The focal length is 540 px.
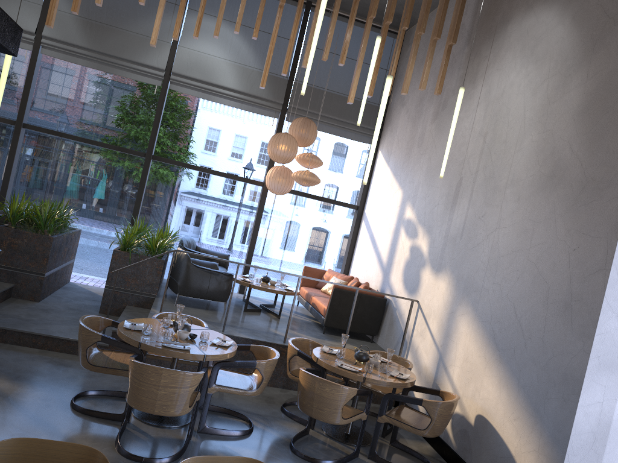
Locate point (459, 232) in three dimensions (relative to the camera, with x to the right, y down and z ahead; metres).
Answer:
(1.76, 0.01, 6.26)

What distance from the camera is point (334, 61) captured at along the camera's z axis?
968 cm

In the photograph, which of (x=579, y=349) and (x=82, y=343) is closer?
(x=579, y=349)

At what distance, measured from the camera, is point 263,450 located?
185 inches

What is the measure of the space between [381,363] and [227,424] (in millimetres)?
1717

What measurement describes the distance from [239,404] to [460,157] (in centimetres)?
394

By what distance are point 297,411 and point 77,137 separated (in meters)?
5.95

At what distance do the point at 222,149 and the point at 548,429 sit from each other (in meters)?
23.5

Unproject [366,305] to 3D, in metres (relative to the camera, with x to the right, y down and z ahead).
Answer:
(0.82, 1.07, 7.72)

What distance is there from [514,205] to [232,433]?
137 inches

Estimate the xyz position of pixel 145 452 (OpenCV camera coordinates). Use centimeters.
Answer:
(-128, 173, 418)

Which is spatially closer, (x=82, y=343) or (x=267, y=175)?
(x=82, y=343)

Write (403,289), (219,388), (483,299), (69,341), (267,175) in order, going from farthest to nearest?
(267,175)
(403,289)
(69,341)
(483,299)
(219,388)

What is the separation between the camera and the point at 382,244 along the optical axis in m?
8.59

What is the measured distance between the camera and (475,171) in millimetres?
6224

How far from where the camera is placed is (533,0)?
229 inches

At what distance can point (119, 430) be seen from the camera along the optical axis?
445 cm

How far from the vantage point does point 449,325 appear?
601 cm

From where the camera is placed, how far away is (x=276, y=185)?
850cm

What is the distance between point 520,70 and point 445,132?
1604mm

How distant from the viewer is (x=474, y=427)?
514 centimetres

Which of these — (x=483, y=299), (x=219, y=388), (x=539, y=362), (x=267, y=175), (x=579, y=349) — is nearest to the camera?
(x=579, y=349)

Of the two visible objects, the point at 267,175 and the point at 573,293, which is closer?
the point at 573,293
